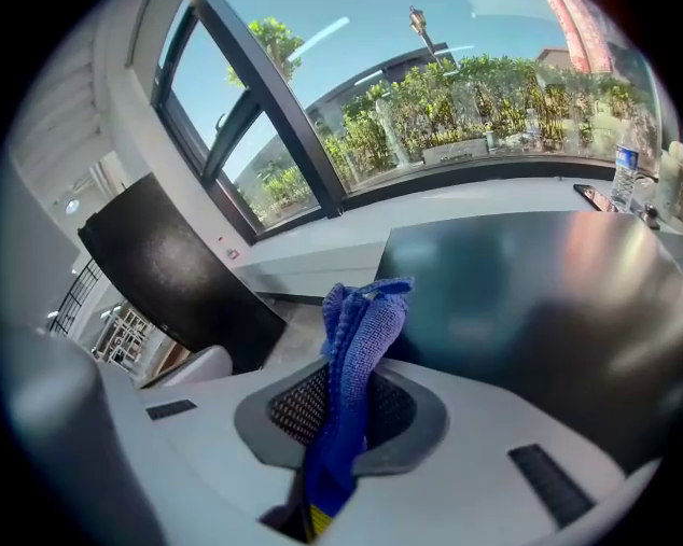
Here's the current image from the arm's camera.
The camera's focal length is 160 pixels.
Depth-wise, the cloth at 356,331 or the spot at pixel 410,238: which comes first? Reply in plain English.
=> Going with the cloth at 356,331.
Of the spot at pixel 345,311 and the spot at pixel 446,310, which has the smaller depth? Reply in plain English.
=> Looks like the spot at pixel 345,311.
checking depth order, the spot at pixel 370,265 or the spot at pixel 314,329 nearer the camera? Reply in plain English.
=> The nearer one is the spot at pixel 370,265.
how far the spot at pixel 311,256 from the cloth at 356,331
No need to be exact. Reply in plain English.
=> I get 0.52 m.
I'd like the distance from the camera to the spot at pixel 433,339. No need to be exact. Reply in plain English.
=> Around 0.11 m.
